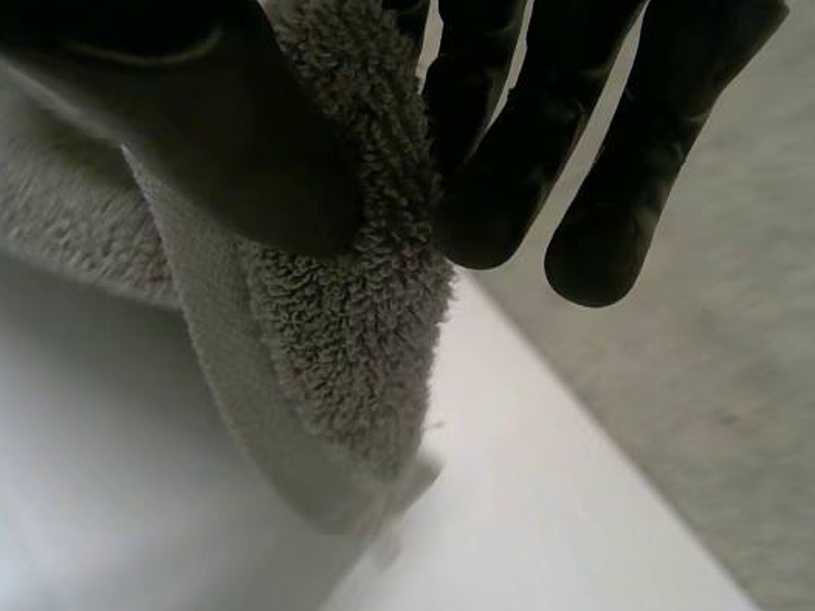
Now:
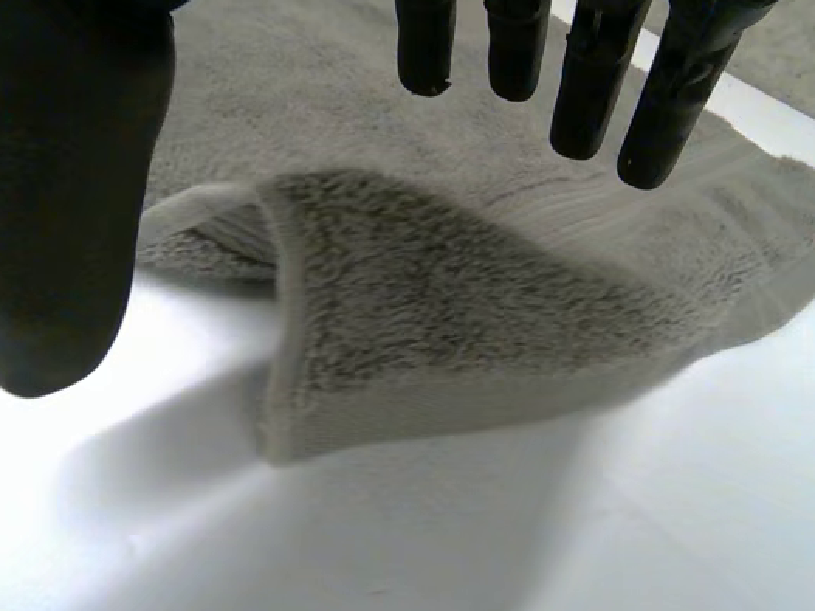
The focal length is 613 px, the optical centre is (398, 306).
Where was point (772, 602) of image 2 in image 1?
out of view
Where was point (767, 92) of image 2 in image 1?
[514, 321]
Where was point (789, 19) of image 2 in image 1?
[537, 273]
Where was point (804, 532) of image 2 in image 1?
out of view
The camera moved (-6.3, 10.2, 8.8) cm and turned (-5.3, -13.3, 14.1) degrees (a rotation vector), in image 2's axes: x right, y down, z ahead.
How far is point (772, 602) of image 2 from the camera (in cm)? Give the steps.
Match in image 1: out of view, so can't triangulate
Estimated depth ~ 15.2 cm
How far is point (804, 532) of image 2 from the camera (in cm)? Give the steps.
Match in image 1: out of view, so can't triangulate
Estimated depth ~ 17.1 cm
